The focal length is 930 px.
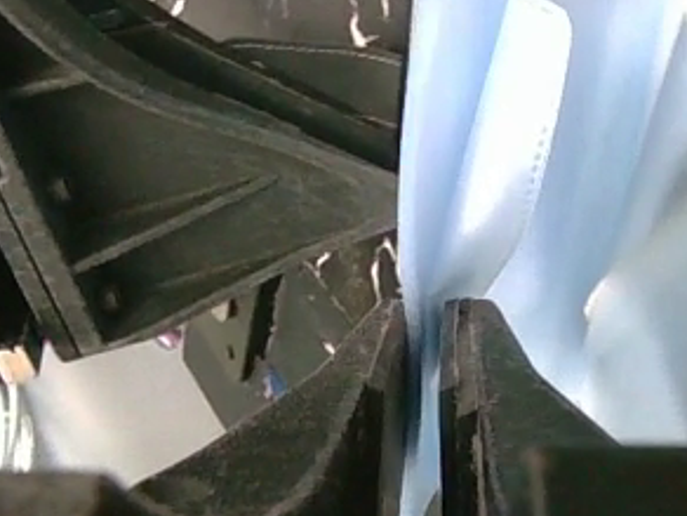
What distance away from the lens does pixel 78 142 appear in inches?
7.54

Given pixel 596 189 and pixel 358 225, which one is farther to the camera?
pixel 358 225

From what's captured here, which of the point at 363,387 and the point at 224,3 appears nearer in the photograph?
the point at 363,387

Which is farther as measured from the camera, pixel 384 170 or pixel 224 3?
pixel 224 3

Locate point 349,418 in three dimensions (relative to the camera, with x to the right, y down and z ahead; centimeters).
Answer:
(0.1, 1.6, 9.7)

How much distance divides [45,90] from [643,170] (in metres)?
0.113

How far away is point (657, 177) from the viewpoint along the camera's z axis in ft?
0.499

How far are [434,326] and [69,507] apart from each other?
110 millimetres

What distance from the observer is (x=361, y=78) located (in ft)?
0.778

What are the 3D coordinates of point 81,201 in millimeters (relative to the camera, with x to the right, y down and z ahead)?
(-53, -12, 198)

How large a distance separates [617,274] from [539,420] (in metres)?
0.077

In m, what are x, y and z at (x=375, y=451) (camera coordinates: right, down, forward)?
(0.004, 0.021, 0.105)

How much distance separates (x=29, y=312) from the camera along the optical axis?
0.680ft

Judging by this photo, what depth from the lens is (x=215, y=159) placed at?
197 mm

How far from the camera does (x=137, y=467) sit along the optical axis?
56.2 centimetres

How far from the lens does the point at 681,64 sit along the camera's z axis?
14.5 cm

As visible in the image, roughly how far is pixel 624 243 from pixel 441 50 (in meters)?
0.058

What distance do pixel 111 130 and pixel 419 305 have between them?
82 millimetres

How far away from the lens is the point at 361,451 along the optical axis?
9.4 cm

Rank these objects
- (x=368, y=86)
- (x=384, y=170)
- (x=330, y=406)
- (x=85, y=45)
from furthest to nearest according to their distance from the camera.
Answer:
1. (x=368, y=86)
2. (x=384, y=170)
3. (x=85, y=45)
4. (x=330, y=406)

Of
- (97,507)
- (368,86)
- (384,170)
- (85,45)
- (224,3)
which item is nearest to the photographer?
(97,507)

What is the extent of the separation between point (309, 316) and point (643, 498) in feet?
0.968

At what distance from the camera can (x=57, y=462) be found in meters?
0.758
